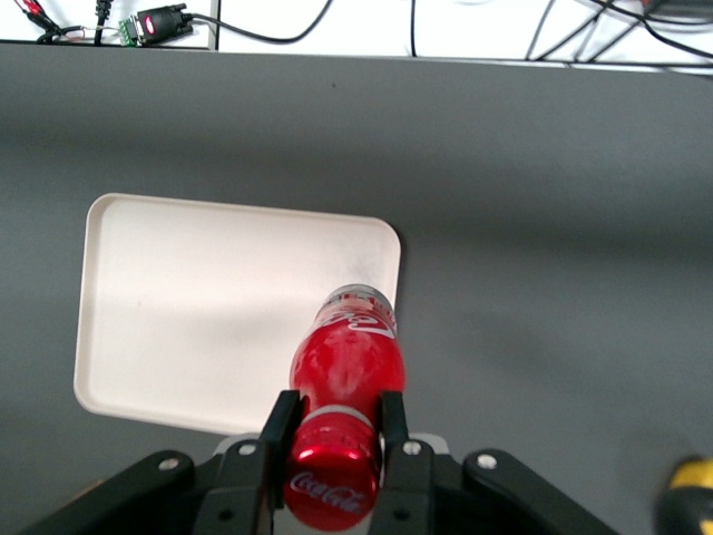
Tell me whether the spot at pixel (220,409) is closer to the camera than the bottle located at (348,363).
no

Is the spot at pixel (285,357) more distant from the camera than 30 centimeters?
yes

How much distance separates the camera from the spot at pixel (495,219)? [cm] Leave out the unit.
47.8

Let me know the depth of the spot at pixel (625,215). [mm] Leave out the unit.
465

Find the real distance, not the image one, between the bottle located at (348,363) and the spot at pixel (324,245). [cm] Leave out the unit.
34.6

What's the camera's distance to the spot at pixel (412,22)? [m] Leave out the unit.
0.491

